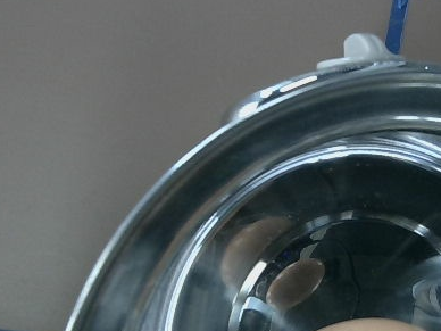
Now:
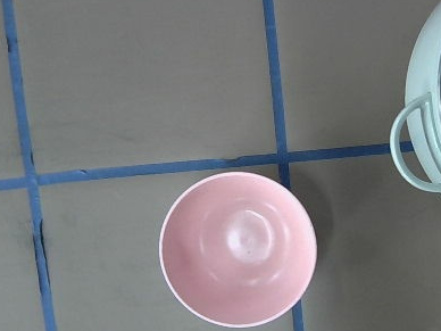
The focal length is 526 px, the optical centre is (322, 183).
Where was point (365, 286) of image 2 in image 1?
out of view
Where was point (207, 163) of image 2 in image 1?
out of view
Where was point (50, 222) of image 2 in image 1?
out of view
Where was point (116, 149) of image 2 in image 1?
out of view
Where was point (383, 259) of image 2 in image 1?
out of view
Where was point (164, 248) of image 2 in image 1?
out of view
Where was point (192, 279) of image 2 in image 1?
out of view
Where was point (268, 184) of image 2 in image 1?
out of view
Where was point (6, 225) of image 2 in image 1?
out of view
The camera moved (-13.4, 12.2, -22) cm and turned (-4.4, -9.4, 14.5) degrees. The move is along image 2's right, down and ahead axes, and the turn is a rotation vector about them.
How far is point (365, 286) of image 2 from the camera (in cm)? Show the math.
In image 1: out of view, so can't triangulate
Depth by eye ≈ 50.7 cm
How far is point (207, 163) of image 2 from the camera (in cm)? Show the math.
In image 1: out of view, so can't triangulate
Depth by eye ≈ 49.7 cm
